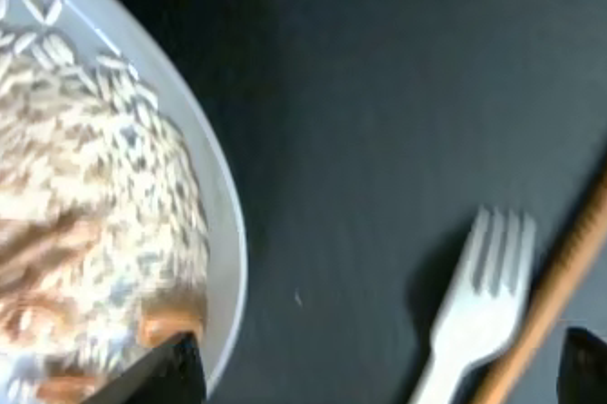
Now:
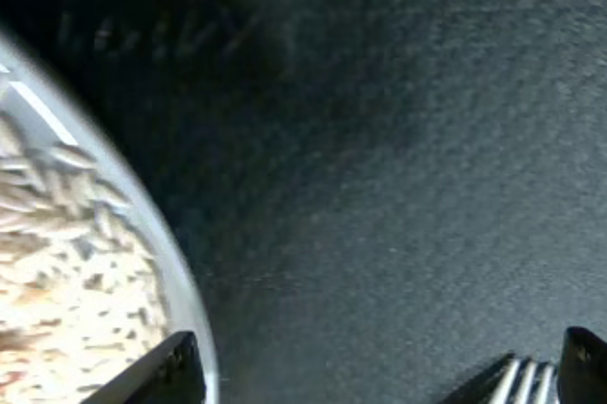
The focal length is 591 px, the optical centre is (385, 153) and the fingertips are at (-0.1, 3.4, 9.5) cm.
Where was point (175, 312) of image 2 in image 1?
[205, 184]
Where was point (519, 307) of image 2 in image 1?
[483, 161]
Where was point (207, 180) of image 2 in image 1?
[216, 73]
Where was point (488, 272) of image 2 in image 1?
[454, 135]
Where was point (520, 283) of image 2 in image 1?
[482, 141]
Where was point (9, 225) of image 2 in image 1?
[72, 119]
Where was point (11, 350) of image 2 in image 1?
[84, 222]
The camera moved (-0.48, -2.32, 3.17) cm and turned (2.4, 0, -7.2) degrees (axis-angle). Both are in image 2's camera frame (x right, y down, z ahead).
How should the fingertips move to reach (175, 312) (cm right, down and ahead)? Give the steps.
Match in image 1: (205, 184)
Lens distortion: small
Without the rotation = (205, 184) rotated by (-2.4, 0, 7.2) degrees = (201, 186)
Shift in y = 186 - 312 = -126 px
Pixels from centre = 186 - 153 = 33 px
Depth = (focal length · move down - pixels from centre · move ahead) / shift = (591 · (-2.32) - 33 · 3.17) / (-126) = (-1371.12 - 104.61) / (-126) = -1475.73 / (-126) = 11.7 cm
Right of the camera = (x - centre x) · depth / focal length = (175 - 385) · 11.7 / 591 = -4.2 cm
Down from the camera = (y - centre y) · depth / focal length = (312 - 153) · 11.7 / 591 = 3.1 cm
From the fingertips = (right, down, depth) - fingertips = (-4.2, 3.1, 11.7) - (-0.1, 3.4, 9.5) = (-4.1, -0.3, 2.2) cm
Is that point where the fingertips would close? no
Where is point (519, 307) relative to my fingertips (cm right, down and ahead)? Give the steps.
Match in image 1: (483, 161)
Lens distortion: small
Without the rotation = (483, 161) rotated by (-2.4, 0, 7.2) degrees = (480, 198)
Shift in y = 198 - 307 = -109 px
Pixels from centre = 198 - 153 = 45 px
Depth = (focal length · move down - pixels from centre · move ahead) / shift = (591 · (-2.32) - 45 · 3.17) / (-109) = (-1371.12 - 142.65) / (-109) = -1513.77 / (-109) = 13.9 cm
Right of the camera = (x - centre x) · depth / focal length = (519 - 385) · 13.9 / 591 = 3.2 cm
Down from the camera = (y - centre y) · depth / focal length = (307 - 153) · 13.9 / 591 = 3.6 cm
From the fingertips = (right, down, depth) - fingertips = (3.2, 3.6, 13.9) - (-0.1, 3.4, 9.5) = (3.3, 0.2, 4.4) cm
Is that point where the fingertips would close? no
